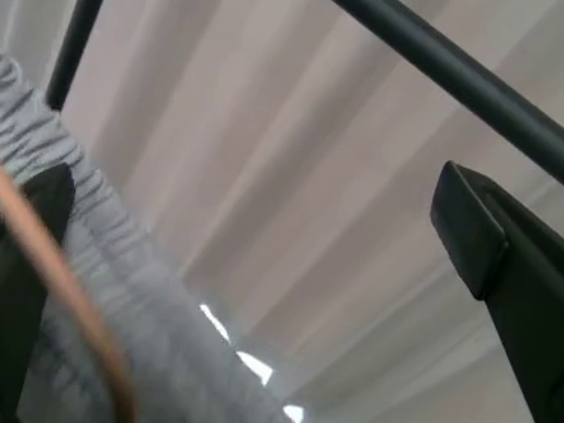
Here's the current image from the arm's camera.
> How far from the camera would you say point <150, 207> is (centimeters)?
129.6
> For this image, is point <285, 395> less than 300 cm away from the camera? Yes or no?
yes
> How far is point <263, 188> from me, looking through this camera (centimeters)?
110.9
